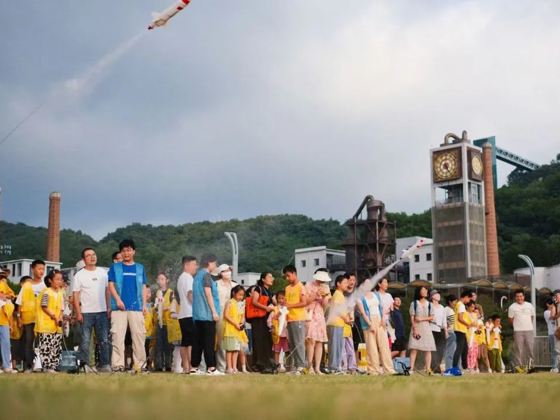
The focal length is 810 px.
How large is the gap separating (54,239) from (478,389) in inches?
2659

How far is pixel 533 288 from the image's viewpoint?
143ft

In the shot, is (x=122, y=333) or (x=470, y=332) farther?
(x=470, y=332)

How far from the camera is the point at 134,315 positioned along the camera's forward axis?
13410mm

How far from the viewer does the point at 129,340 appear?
59.5 ft

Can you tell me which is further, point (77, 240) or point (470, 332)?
point (77, 240)

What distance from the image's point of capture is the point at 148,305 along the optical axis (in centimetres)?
1823

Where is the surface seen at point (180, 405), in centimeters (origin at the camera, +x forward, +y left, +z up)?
(549, 68, -133)

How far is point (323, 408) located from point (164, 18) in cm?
1892

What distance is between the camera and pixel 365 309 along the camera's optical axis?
1710 centimetres

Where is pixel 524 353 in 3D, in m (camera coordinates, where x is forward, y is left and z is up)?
(21.09, -6.41, -3.75)

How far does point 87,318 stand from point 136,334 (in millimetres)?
1097

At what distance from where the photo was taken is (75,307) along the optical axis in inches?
544

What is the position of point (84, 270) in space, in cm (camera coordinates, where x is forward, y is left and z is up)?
(1407, 341, -105)

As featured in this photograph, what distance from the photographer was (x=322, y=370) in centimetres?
1684

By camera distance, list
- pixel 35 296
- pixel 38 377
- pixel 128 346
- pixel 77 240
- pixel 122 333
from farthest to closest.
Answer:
pixel 77 240, pixel 128 346, pixel 35 296, pixel 122 333, pixel 38 377

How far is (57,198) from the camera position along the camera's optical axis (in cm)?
7441

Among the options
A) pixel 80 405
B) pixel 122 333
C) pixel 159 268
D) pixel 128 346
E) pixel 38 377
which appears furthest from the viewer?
pixel 159 268

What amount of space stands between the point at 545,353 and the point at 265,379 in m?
21.4

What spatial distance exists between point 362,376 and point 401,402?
23.6 ft

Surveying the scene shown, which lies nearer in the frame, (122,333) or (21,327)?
(122,333)

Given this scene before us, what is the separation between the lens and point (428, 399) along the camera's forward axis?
609cm

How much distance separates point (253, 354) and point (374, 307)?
2787 millimetres
